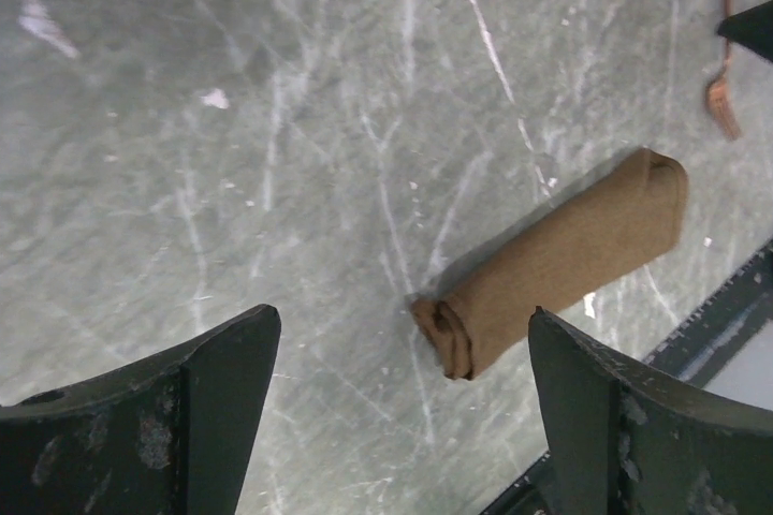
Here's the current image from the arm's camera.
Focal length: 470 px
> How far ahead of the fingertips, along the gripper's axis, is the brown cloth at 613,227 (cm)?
18.9cm.
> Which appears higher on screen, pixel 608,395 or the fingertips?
The fingertips.
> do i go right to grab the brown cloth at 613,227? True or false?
True.
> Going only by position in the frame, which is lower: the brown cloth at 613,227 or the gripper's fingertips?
The gripper's fingertips.
